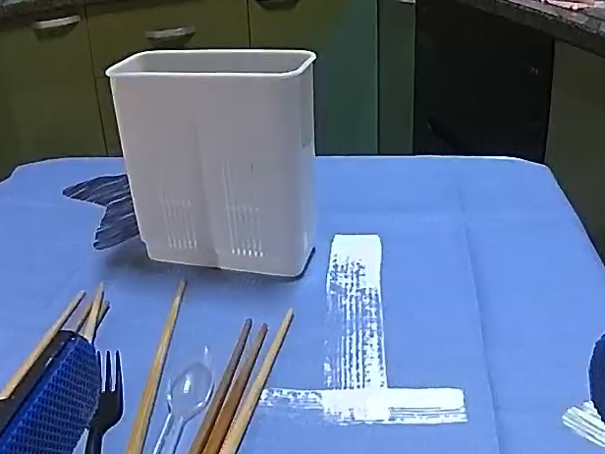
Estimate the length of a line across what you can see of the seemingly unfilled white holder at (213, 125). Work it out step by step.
Real size ~ 16.6 cm
Opposite edges: (210, 265), (211, 49)
Size in pixels = sqrt((211 - 210)**2 + (265 - 49)**2) = 216 px
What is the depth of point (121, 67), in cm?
43.0
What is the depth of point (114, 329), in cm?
39.6
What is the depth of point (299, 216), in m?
0.43
